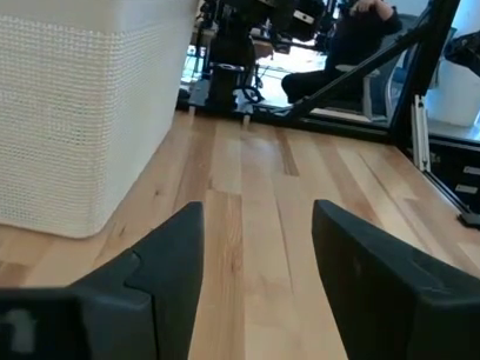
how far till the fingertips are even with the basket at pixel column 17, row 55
188 mm

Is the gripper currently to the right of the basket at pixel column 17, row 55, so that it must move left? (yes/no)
yes

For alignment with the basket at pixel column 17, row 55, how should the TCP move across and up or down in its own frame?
left: 166 mm, up: 27 mm

